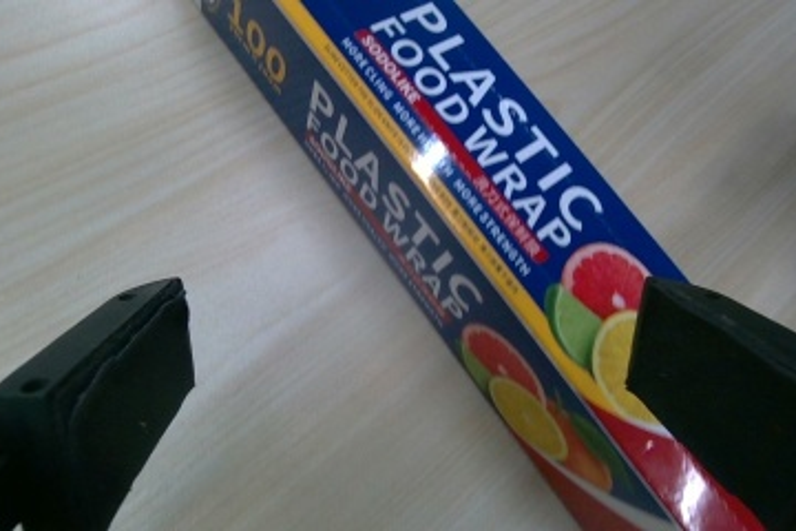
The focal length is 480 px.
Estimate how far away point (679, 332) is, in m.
0.079
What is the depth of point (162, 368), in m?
0.079
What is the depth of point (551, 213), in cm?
13.8
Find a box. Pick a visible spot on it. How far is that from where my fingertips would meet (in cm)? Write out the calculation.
Where the fingertips would meet: at (403, 297), depth ≈ 11.4 cm
Box: at (516, 248), depth ≈ 13.4 cm
Forward = object depth - fingertip depth = 13.4 - 11.4 = 2.0 cm
Right of the fingertips ≈ 3.3 cm
Down from the fingertips ≈ -1.2 cm
Straight-line distance = sqrt(forward^2 + right^2 + down^2) = sqrt(2.0^2 + 3.3^2 + (-1.2)^2) = 4.0 cm
